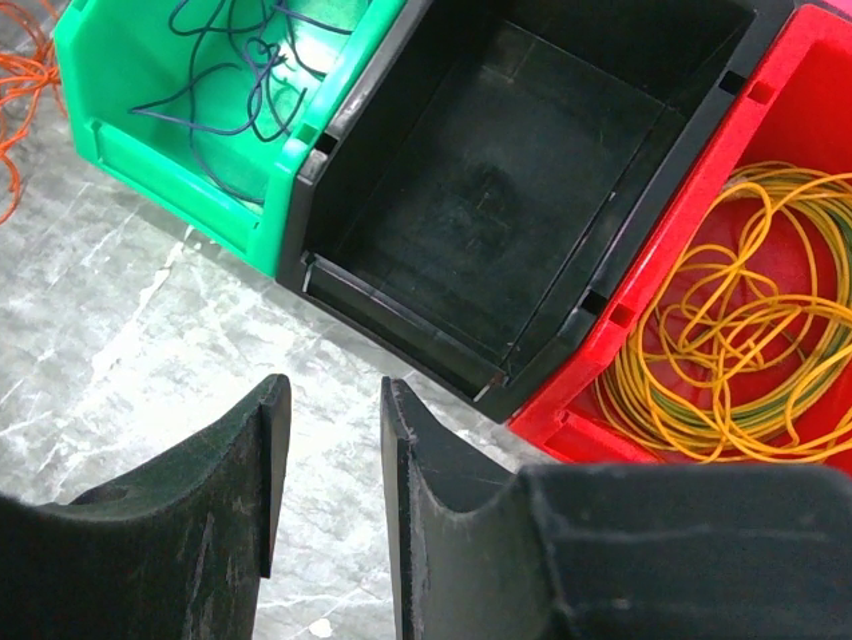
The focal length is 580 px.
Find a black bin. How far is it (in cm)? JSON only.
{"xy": [533, 110], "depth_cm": 28.2}
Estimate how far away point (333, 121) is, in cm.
21.6
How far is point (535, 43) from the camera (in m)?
0.283
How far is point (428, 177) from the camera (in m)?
0.287
